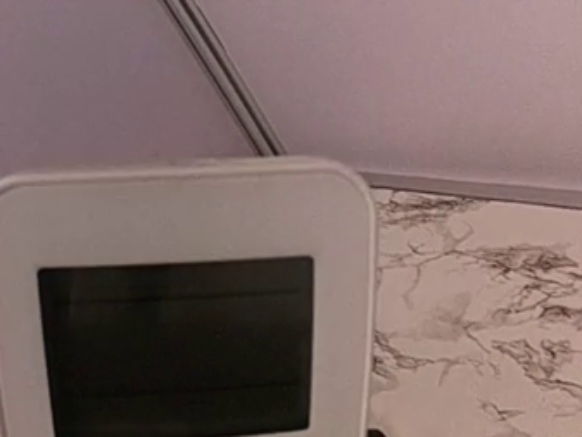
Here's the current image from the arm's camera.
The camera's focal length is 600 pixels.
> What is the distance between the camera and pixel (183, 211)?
7.7 centimetres
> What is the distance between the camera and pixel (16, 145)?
63.8 centimetres
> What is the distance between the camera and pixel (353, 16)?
60.2 centimetres
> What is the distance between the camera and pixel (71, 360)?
7.5 centimetres
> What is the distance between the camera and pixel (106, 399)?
7.7 centimetres
